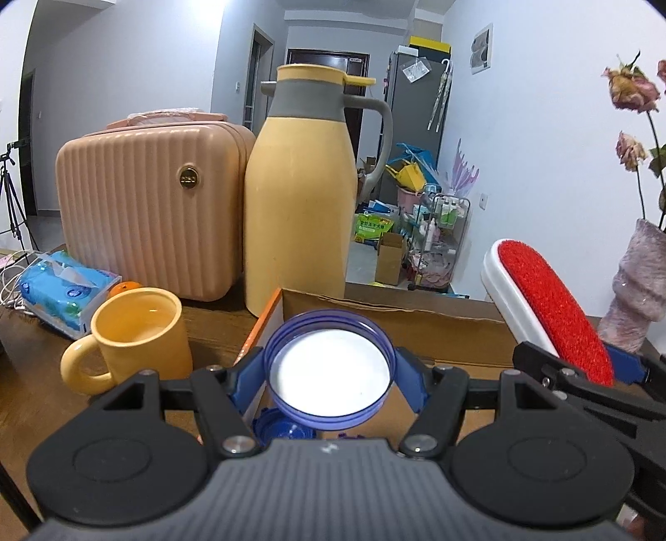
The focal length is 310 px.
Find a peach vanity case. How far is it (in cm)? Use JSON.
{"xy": [154, 204], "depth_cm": 33.2}
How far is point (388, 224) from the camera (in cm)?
261.5
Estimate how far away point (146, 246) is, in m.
0.36
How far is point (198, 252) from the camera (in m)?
0.36
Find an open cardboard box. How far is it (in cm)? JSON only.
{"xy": [416, 316], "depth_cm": 33.5}
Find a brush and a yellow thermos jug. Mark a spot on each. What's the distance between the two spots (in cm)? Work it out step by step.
Brush: pixel (549, 308), depth: about 14.9 cm
Yellow thermos jug: pixel (300, 187), depth: about 32.5 cm
Gap across the image: about 19.7 cm
Depth gap = 32.5 - 14.9 = 17.6 cm
Straight-line distance = sqrt(gap across the image^2 + depth gap^2) = sqrt(19.7^2 + 17.6^2) = 26.4 cm
